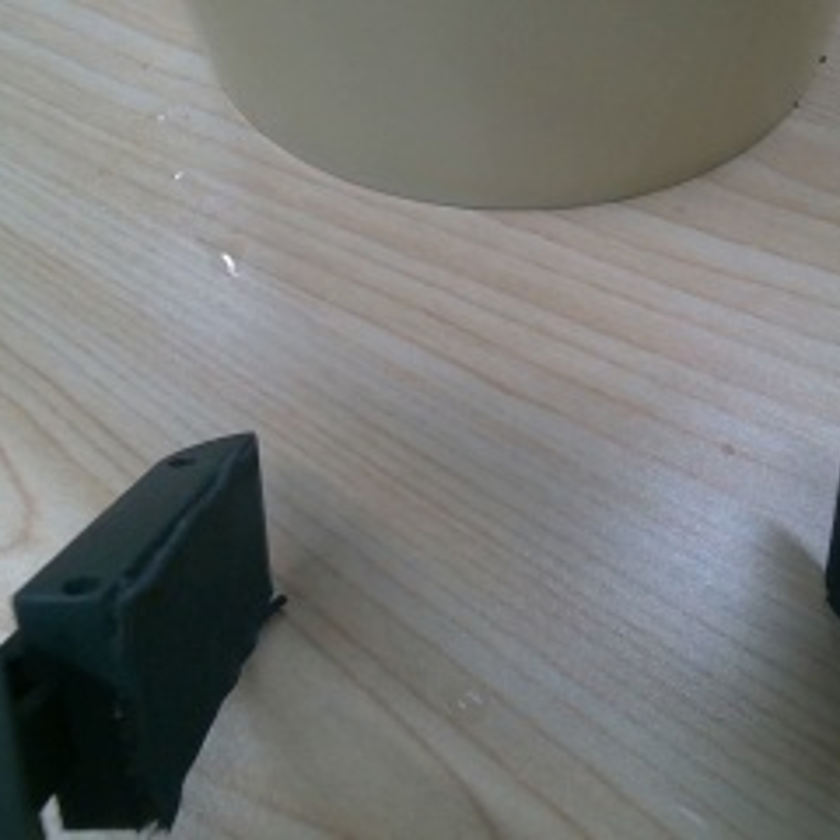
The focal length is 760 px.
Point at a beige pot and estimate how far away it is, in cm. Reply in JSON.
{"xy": [477, 103], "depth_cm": 11.8}
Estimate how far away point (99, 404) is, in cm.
11.7
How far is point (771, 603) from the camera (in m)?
0.102
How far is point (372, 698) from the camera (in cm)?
9.6
